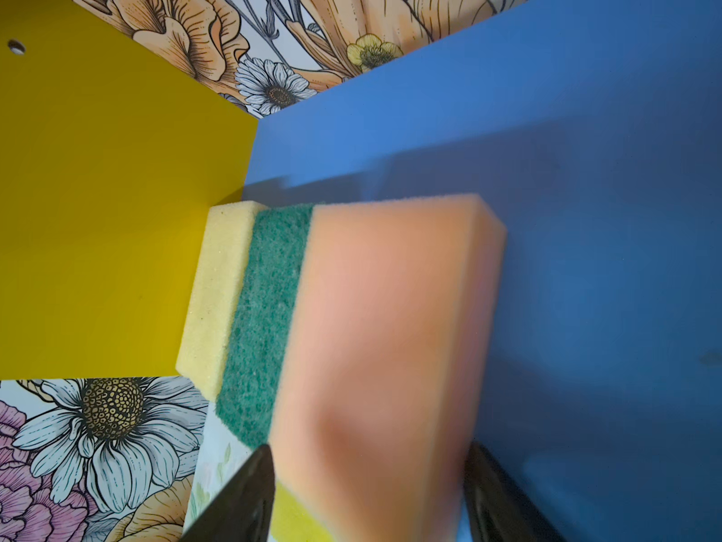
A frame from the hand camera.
In terms of distance from the camera, does pixel (31, 181) exceed pixel (183, 34)? -> No
Pixel (82, 224) and pixel (271, 440): which one is nearer to the camera? -> pixel (271, 440)
Depth to pixel (168, 416), please. In centimetres, please. -> 54.5
How much distance separates the camera from pixel (357, 140) in centimetres? -> 16.5
what depth is pixel (488, 137) at
In centimetres, please. -> 11.2
If you measured straight from pixel (488, 137) to pixel (31, 181) with a ruler, what would you get in centimetres? -> 23.5
